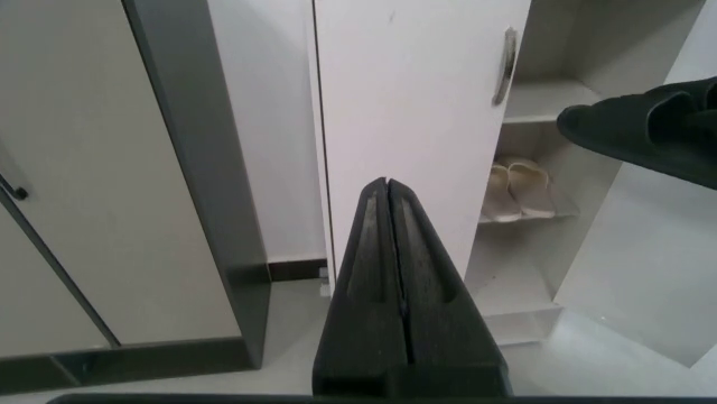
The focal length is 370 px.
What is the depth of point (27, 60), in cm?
34.6
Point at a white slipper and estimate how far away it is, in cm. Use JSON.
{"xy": [529, 180], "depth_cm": 66.6}
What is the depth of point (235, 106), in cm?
63.5
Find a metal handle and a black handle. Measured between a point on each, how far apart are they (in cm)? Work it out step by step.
Metal handle: at (511, 34), depth ≈ 36.9 cm
Black handle: at (18, 192), depth ≈ 42.9 cm
Gap across the image ≈ 57.1 cm
Depth gap = 42.9 - 36.9 = 6.0 cm
Straight-line distance = √(gap across the image² + depth gap²) = √(57.1² + 6.0²) = 57.4 cm
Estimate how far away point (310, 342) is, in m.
0.78
